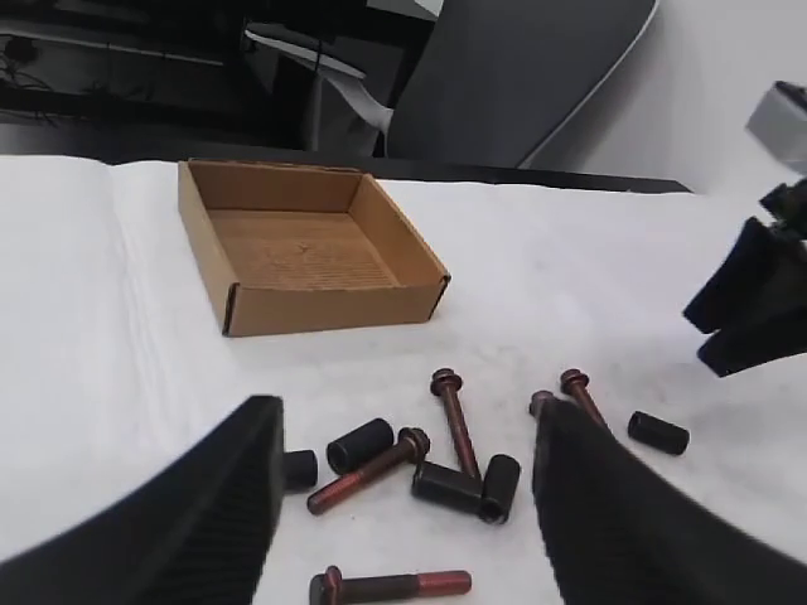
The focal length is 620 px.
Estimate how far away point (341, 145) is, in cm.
195.2
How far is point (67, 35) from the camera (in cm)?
251.5
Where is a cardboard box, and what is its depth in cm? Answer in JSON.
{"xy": [304, 248], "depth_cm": 47.8}
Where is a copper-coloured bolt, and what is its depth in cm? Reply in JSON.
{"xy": [573, 378], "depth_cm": 42.5}
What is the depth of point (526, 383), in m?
0.426
